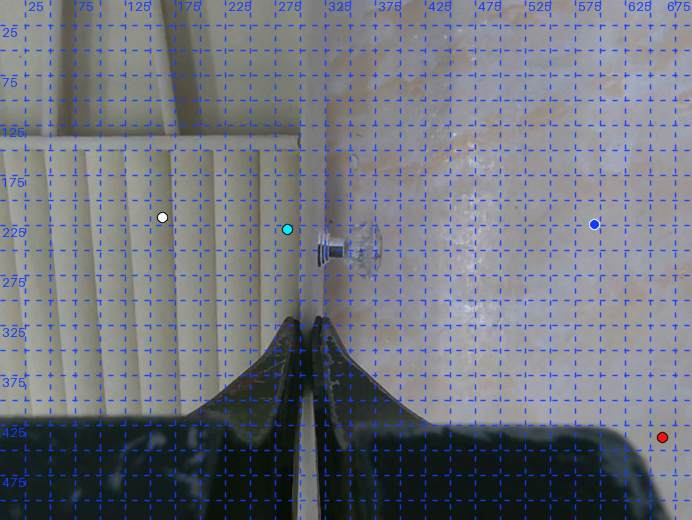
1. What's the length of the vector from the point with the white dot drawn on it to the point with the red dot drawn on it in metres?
roughly 0.242 metres
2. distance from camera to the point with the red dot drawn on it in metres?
roughly 0.219 metres
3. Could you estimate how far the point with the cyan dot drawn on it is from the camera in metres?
roughly 0.178 metres
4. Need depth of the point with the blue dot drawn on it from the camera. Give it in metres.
roughly 0.198 metres
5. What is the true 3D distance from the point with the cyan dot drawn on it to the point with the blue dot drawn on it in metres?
roughly 0.127 metres
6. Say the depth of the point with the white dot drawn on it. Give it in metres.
roughly 0.181 metres
